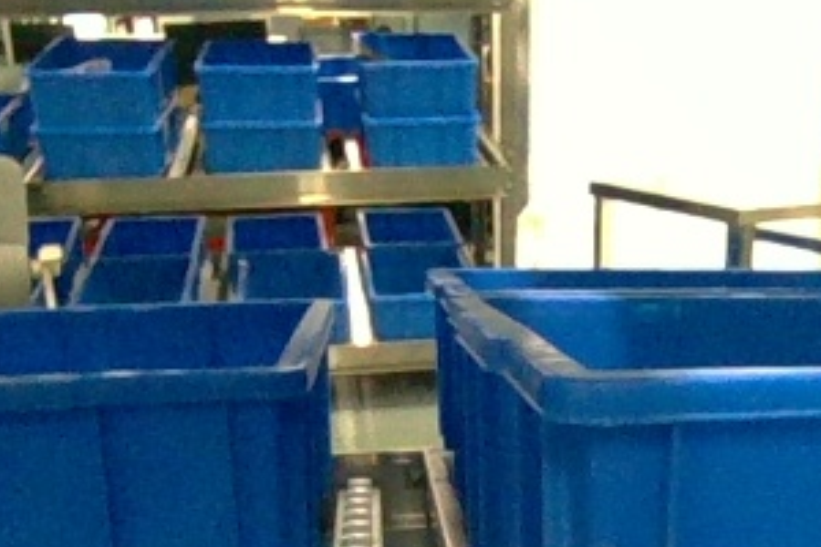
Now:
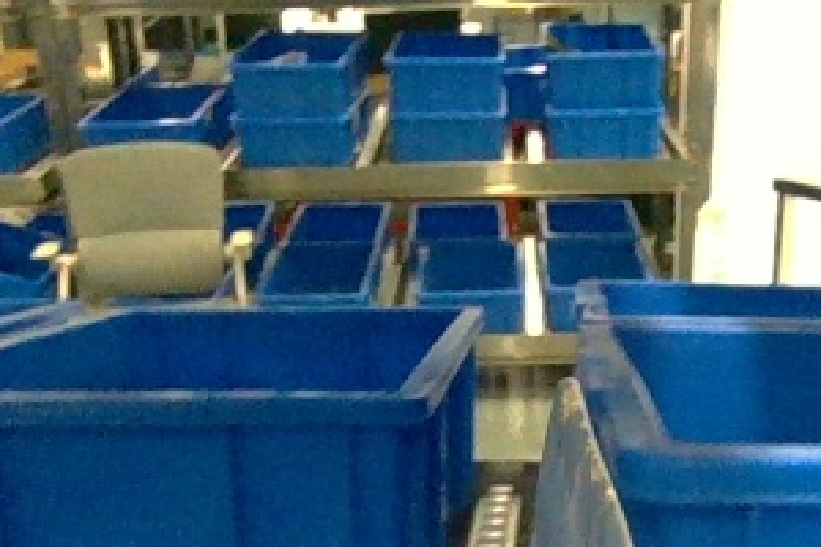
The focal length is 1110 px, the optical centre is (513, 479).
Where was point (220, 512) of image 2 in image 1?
[91, 499]
